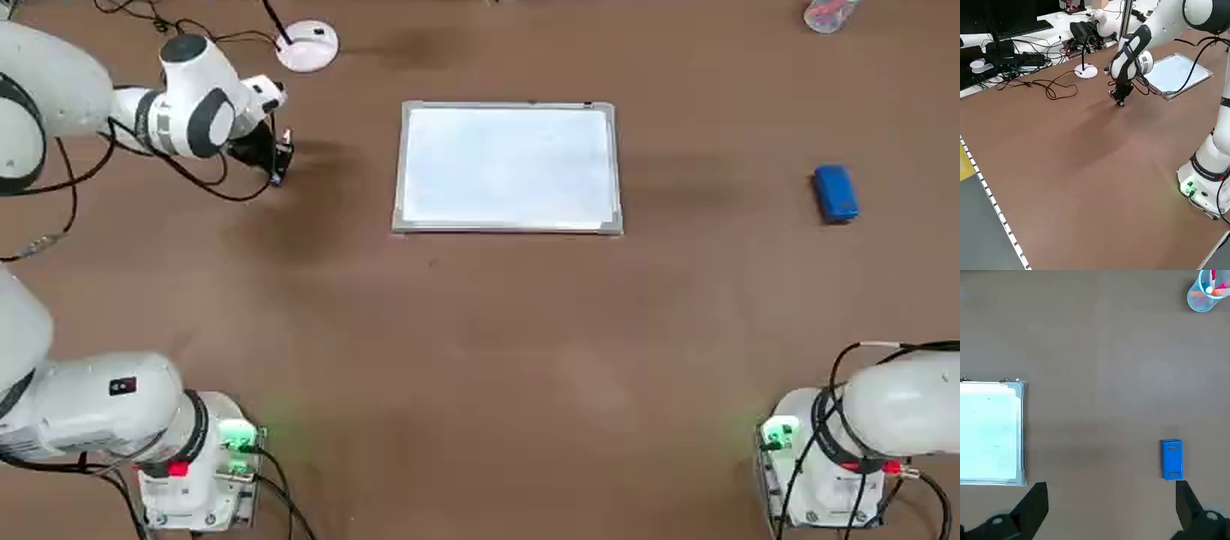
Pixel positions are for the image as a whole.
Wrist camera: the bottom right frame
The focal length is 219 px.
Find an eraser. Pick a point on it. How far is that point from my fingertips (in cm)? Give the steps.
Where the fingertips would meet: pixel (1113, 482), depth ≈ 15.6 cm
Eraser: pixel (1171, 459), depth ≈ 59.9 cm
Forward = object depth - fingertip depth = 59.9 - 15.6 = 44.3 cm
Right of the fingertips ≈ 13.6 cm
Down from the fingertips ≈ 9.4 cm
Total distance = sqrt(forward^2 + right^2 + down^2) = sqrt(44.3^2 + 13.6^2 + 9.4^2) = 47.3 cm
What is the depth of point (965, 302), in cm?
60.7
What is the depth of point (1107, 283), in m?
0.609
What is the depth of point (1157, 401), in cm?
62.4
